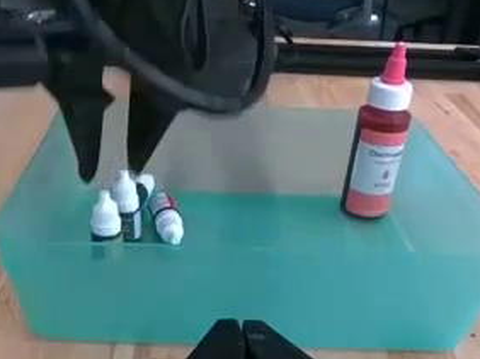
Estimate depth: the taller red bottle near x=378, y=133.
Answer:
364mm
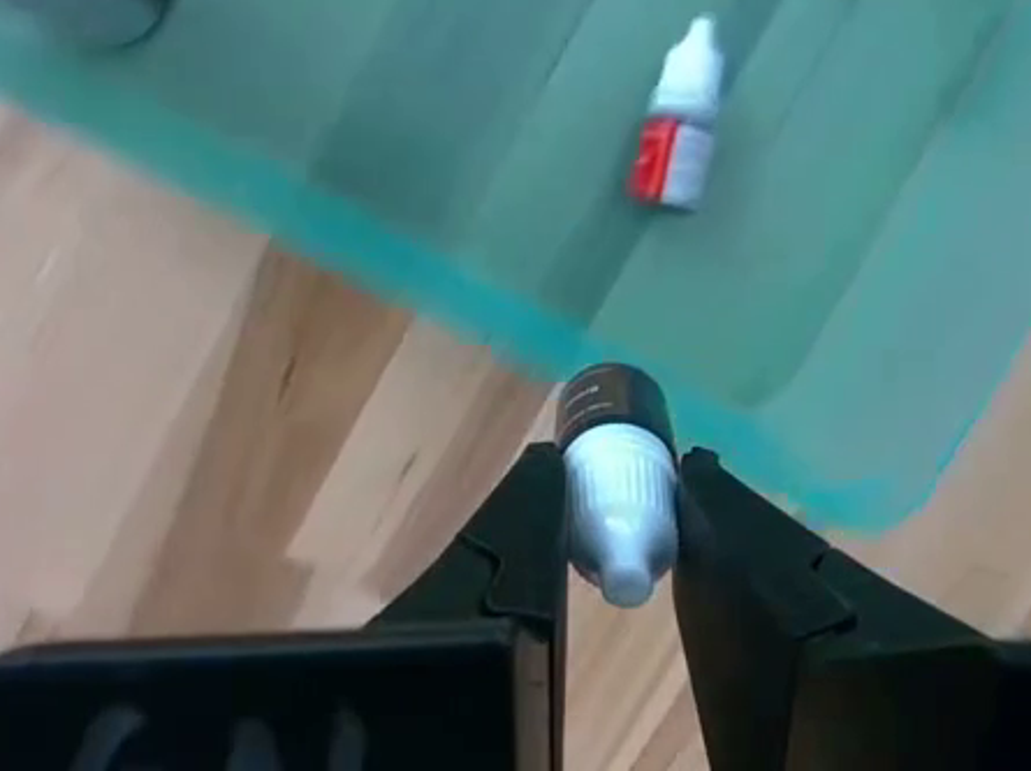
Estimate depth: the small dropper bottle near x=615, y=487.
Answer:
92mm
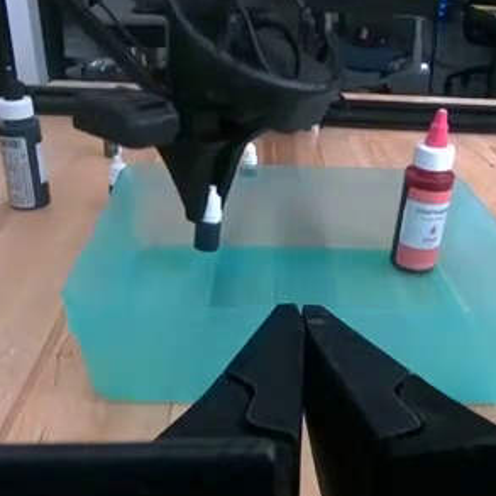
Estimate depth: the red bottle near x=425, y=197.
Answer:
386mm
